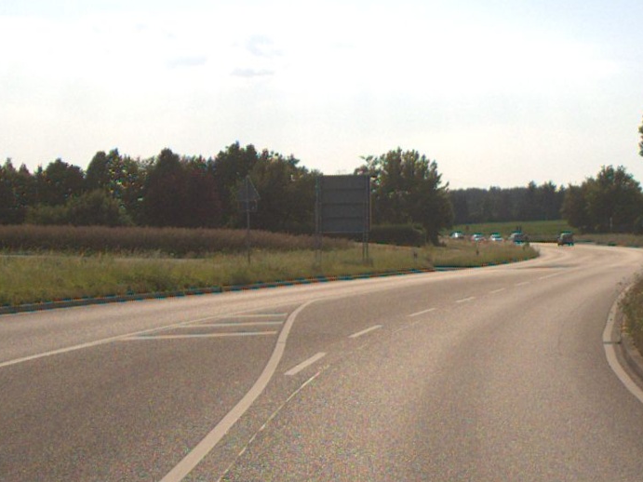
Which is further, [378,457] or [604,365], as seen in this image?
[604,365]

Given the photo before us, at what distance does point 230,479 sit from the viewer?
927 centimetres

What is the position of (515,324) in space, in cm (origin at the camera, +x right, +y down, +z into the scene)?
(335, 137, 2584)

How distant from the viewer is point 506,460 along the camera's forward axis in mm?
10235

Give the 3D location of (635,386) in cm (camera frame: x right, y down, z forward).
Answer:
(320, 142, 1534)

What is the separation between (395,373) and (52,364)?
3904 mm

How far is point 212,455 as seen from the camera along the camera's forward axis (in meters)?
10.3

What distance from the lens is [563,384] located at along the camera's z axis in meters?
15.5

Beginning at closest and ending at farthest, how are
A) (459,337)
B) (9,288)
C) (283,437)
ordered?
(283,437) → (459,337) → (9,288)

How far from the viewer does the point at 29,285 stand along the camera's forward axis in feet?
103

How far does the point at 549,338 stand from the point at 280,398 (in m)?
8.91

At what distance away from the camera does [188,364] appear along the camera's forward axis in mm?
17299

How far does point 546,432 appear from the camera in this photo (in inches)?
462

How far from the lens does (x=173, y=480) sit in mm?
9255

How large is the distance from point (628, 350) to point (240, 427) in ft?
28.6

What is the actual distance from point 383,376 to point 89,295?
58.5ft

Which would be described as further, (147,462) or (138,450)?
(138,450)

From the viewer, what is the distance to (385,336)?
22306 millimetres

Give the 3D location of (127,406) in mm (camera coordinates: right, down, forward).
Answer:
(-1694, 1367, 13106)

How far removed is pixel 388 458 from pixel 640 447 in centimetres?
201

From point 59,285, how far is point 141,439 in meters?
22.0

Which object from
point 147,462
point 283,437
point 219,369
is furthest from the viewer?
point 219,369

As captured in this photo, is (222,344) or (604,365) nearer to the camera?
(604,365)
